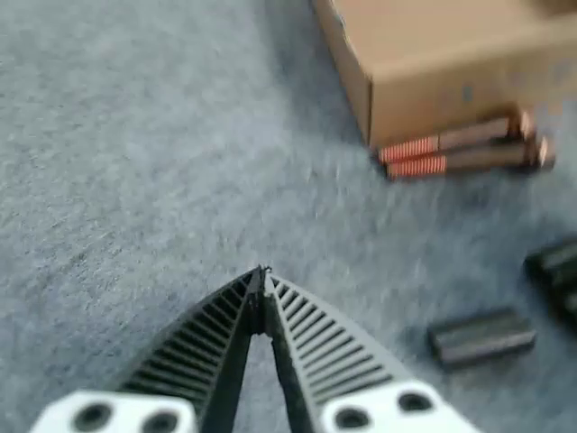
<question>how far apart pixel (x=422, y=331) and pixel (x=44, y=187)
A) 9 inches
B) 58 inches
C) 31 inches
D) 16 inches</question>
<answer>A) 9 inches</answer>
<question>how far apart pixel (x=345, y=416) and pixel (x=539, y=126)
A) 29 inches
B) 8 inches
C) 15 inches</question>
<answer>B) 8 inches</answer>
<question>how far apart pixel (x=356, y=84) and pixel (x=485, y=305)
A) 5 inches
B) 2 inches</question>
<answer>A) 5 inches</answer>
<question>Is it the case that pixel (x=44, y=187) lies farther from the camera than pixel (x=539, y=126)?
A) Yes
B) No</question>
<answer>A) Yes</answer>
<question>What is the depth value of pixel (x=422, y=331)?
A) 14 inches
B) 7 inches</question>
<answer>B) 7 inches</answer>
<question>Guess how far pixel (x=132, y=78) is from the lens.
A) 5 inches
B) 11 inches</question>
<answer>B) 11 inches</answer>
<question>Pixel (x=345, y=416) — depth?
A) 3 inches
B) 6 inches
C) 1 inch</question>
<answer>A) 3 inches</answer>
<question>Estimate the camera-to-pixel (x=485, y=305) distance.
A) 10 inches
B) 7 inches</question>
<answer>B) 7 inches</answer>
